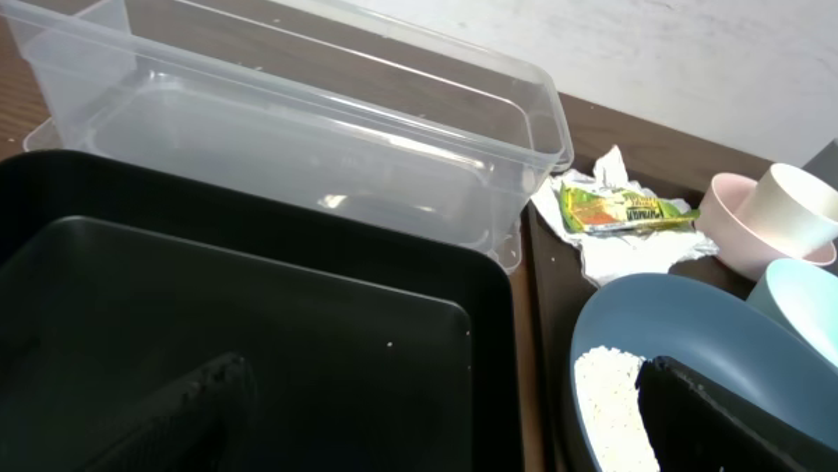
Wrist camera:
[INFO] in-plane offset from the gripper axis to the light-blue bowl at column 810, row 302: Right 30.1 cm, down 15.1 cm.
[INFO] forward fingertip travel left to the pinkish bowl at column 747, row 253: 26.6 cm.
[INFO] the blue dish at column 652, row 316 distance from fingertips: 24.9 cm.
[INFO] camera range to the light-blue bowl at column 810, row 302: 37.0 cm.
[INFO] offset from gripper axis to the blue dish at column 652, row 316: Right 13.8 cm, down 11.7 cm.
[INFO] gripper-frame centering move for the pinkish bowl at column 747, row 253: Right 26.0 cm, down 12.3 cm.
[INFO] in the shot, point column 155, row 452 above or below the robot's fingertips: Below.
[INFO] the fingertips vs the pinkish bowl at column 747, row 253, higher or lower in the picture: Lower.
